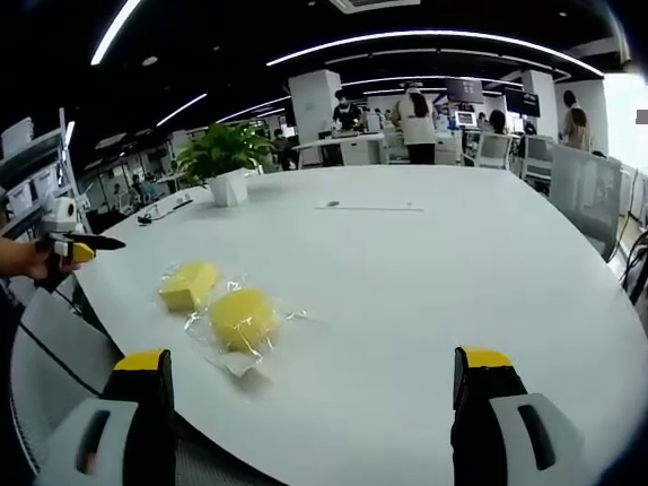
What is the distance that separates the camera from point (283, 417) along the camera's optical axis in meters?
0.167

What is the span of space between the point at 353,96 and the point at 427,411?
6905mm

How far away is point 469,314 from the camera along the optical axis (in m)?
0.243

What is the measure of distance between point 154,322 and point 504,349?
485 mm

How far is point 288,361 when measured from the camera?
0.751ft

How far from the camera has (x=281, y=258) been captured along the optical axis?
445 mm

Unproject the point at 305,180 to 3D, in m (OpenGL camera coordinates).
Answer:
(-0.088, 0.302, -1.120)

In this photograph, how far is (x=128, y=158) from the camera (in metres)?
4.299

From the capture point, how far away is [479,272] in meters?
0.310

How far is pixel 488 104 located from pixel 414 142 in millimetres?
5145

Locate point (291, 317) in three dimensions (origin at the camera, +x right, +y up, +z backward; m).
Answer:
(-0.041, -0.095, -0.293)

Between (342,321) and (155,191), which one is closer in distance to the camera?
(342,321)

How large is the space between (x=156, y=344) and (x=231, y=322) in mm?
143

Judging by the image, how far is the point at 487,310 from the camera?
24.0 cm

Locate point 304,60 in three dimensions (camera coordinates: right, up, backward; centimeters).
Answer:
(-35.8, 377.6, -385.5)

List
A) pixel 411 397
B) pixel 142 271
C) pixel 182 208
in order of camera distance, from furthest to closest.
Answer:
pixel 182 208
pixel 142 271
pixel 411 397

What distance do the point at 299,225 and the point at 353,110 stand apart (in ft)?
12.999

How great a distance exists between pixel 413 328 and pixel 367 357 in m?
0.066

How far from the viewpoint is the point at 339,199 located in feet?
2.485

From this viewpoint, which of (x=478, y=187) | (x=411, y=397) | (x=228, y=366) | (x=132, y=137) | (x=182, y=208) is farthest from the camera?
(x=132, y=137)

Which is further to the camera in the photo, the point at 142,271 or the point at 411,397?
the point at 142,271

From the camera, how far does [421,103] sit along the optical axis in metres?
2.129

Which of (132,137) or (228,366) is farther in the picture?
(132,137)
